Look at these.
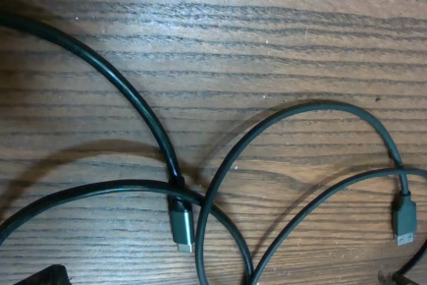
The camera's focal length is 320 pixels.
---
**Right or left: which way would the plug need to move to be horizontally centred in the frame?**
Left

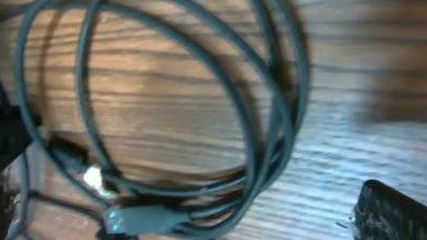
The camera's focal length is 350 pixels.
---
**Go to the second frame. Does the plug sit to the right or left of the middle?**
Left

